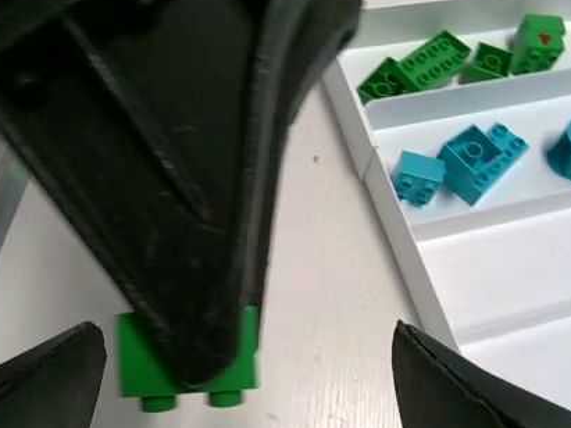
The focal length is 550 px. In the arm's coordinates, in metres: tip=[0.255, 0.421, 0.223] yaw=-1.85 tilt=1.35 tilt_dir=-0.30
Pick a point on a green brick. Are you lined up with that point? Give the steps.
Green brick: pixel (147, 380)
Where the gripper would land if lowered vertically: (246, 336)
Offset right in the picture ≈ -0.023 m
Offset up in the picture ≈ -0.017 m
Picture right, in the arm's axes = (cos(yaw), sin(yaw)) = (cos(-1.85), sin(-1.85)) = (-0.276, -0.961)
Picture up, in the arm's axes = (-sin(yaw), cos(yaw)) = (0.961, -0.276)
Move = offset right × picture right + offset up × picture up = -0.023 × (-0.276, -0.961) + (-0.017) × (0.961, -0.276) = (-0.010, 0.027) m
New position = tip + move = (0.255, 0.421) + (-0.010, 0.027) = (0.245, 0.448) m
Distance to move = √((-0.010)² + 0.027²) = 0.029 m
Lined up (within 0.02 m)? 0.029 ≥ 0.02, so no
